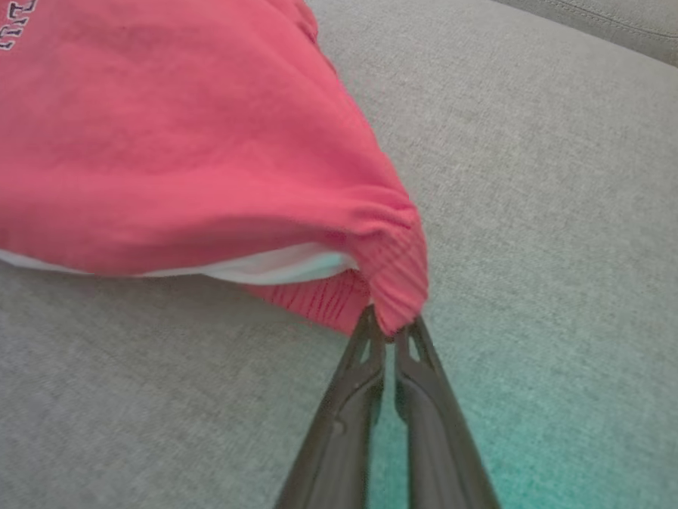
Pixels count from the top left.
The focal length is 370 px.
- Measure the straight-line distance from the spot at pixel column 432, row 45 to the red garment near column 128, row 135. Report lengths in inches.
- About 6.5 in.
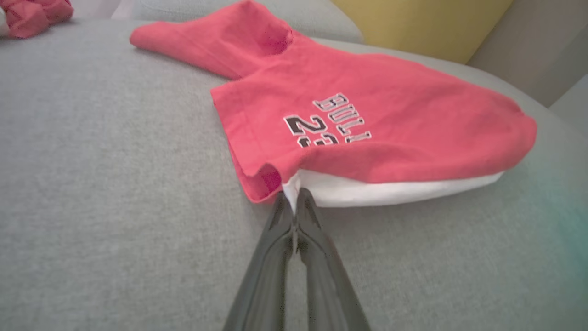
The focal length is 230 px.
- Measure the straight-line distance from the spot at pixel column 114, row 182 to the garment near column 368, row 133. Report lengths in inches.
- About 6.6 in.
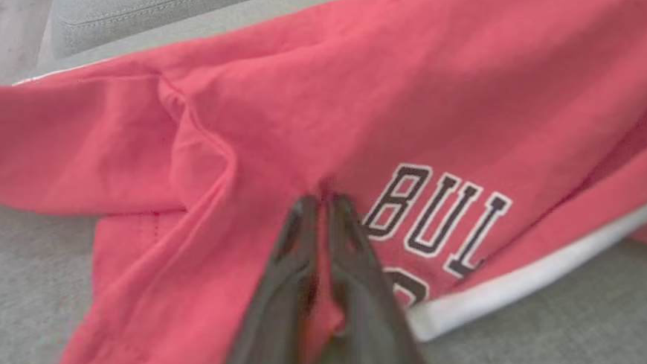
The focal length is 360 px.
- Measure the straight-line distance from the spot at pixel column 527, row 319 to the spot at pixel column 141, row 94. Report lengths in inches.
- About 5.0 in.
